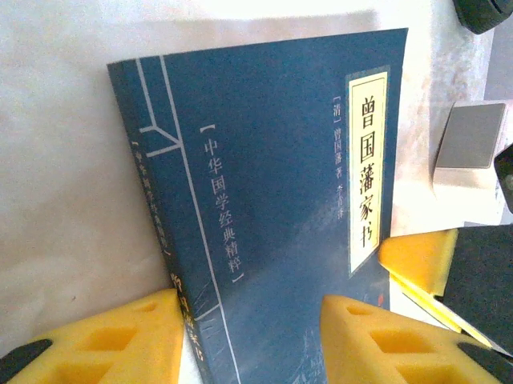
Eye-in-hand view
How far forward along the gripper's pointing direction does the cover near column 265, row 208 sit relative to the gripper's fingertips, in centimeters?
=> approximately 2.0 centimeters
